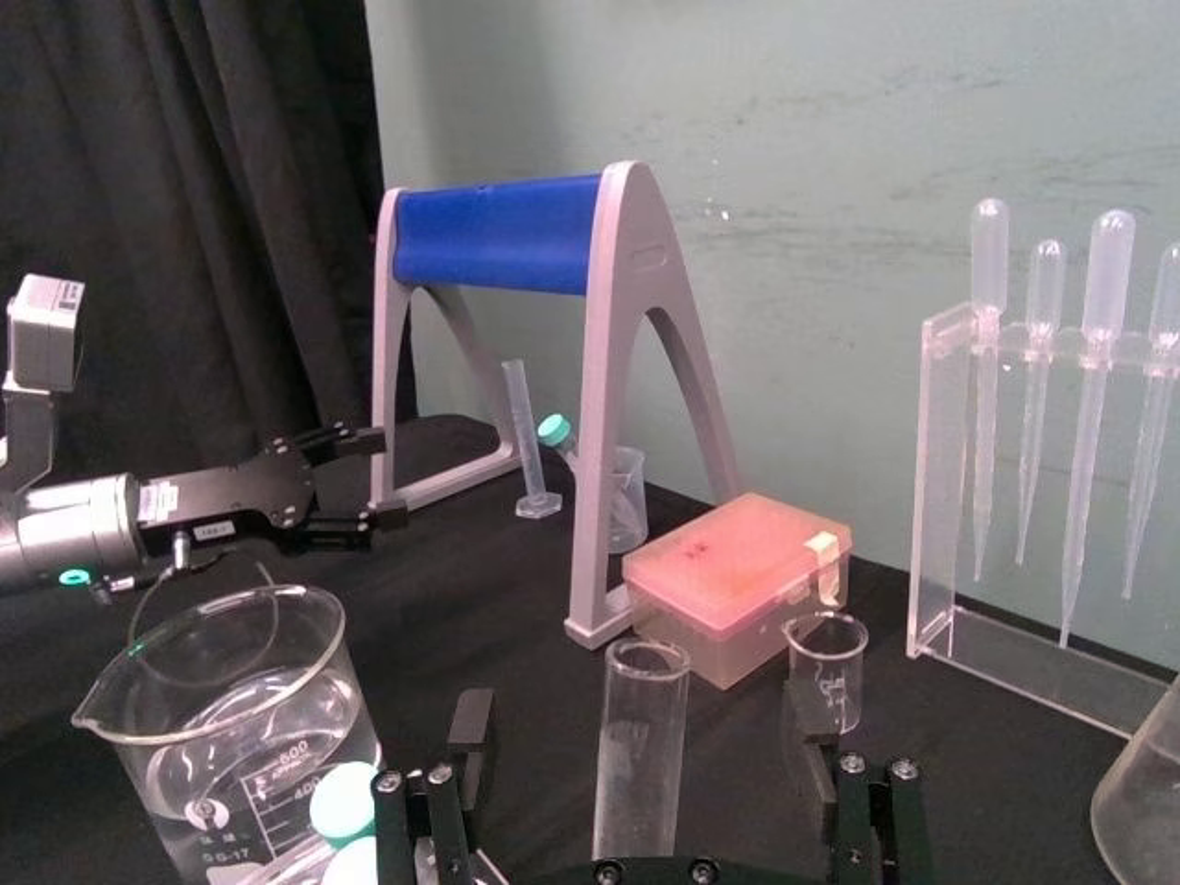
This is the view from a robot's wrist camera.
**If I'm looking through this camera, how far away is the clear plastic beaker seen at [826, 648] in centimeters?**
37.2 cm

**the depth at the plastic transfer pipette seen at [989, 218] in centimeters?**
31.0 cm

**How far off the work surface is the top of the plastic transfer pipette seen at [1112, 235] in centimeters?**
22.9 cm

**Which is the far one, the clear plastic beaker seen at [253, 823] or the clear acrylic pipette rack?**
The clear acrylic pipette rack

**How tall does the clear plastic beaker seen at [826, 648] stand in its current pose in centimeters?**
4.9 cm

